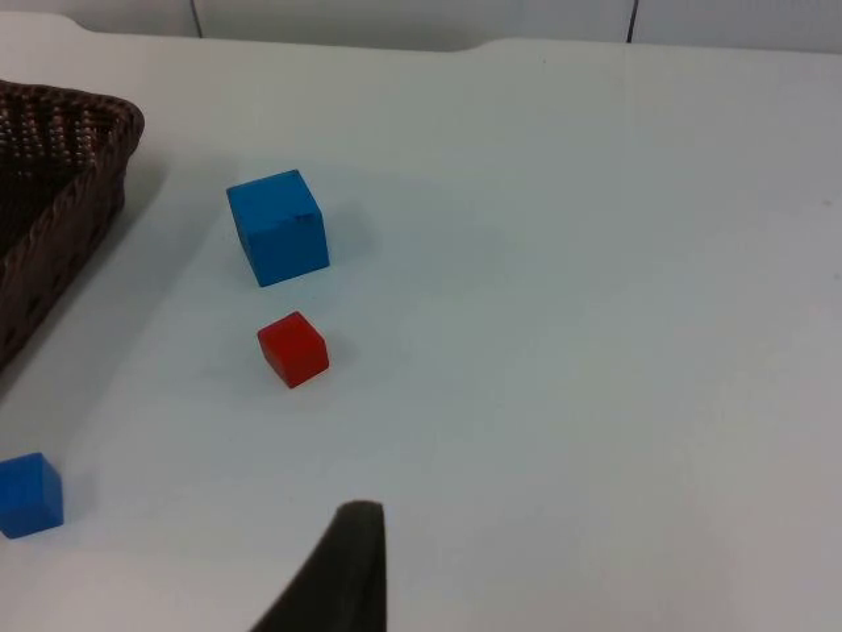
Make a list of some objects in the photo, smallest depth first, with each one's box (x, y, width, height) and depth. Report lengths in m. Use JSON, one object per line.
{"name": "blue cube", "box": [0, 453, 63, 86], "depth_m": 0.403}
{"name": "red cube", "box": [258, 311, 71, 77], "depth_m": 0.463}
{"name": "blue cube", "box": [228, 170, 101, 117], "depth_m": 0.496}
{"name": "brown wicker basket", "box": [0, 80, 143, 290], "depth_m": 0.585}

